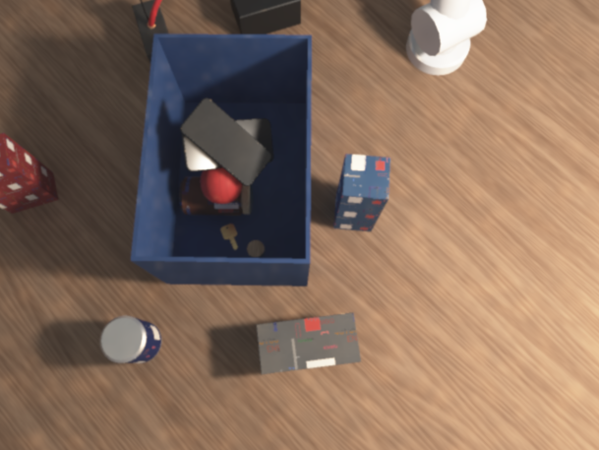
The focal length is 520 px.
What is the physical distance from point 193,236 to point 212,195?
14.6 centimetres

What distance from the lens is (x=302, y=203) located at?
0.998m

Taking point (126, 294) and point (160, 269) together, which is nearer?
point (160, 269)

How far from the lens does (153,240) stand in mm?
842

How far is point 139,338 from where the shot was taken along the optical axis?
0.824 m

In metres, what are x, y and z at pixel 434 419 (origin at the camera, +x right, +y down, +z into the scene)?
(0.231, 0.335, 0.898)

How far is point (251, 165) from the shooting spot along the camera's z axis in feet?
2.794

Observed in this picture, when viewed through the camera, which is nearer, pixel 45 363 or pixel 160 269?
pixel 160 269

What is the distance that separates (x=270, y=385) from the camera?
0.912 m

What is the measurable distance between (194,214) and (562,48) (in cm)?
83.4

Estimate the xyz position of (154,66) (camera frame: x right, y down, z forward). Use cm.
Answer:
(-23.5, -25.6, 83.2)

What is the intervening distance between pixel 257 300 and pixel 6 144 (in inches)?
19.62

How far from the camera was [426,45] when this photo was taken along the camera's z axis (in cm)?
101.6

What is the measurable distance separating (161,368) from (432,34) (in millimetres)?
790

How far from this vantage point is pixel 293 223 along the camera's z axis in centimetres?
98.7

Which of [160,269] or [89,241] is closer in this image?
[160,269]

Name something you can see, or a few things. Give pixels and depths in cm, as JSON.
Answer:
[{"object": "phone", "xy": [225, 142], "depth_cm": 83.4}, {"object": "box", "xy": [308, 343], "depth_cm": 84.7}]

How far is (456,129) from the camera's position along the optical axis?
1.044 metres
